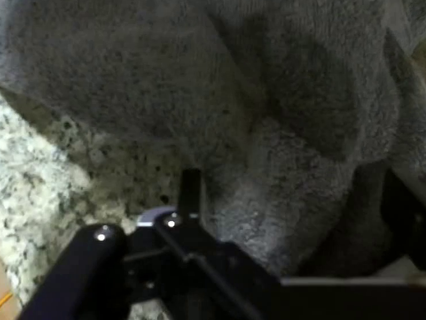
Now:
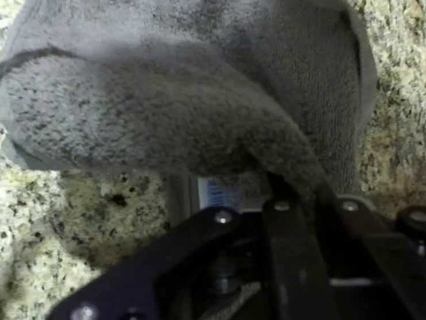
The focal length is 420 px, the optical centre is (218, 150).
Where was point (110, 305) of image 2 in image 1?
on the gripper
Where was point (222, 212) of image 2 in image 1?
on the gripper
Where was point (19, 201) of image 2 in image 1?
hidden
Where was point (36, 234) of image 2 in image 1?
hidden
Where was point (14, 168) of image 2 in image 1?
hidden
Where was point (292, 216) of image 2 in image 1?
on the gripper
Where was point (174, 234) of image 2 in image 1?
on the gripper
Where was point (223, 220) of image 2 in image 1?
on the gripper
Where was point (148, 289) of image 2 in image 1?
on the gripper
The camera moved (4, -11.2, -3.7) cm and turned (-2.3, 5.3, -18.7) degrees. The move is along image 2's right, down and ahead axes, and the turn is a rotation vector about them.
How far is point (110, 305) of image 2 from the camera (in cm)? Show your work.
Same point in image 1: it moves with the camera, so can't triangulate
Depth by eye ~ 8.7 cm
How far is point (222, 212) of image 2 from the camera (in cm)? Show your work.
Same point in image 1: it moves with the camera, so can't triangulate
Depth by eye ~ 12.3 cm
